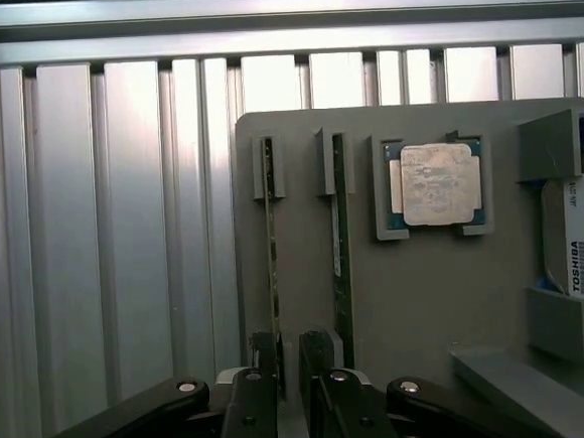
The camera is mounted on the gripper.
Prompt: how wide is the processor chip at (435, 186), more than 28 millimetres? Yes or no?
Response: yes

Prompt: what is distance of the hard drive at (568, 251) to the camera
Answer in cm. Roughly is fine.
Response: Approximately 20 centimetres.

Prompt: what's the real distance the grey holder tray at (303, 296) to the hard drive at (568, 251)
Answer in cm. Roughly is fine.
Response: About 14 centimetres, straight-line.

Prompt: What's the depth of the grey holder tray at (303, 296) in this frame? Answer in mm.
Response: Somewhere near 223 millimetres.

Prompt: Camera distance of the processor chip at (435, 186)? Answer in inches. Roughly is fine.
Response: The processor chip at (435, 186) sits about 8 inches away.

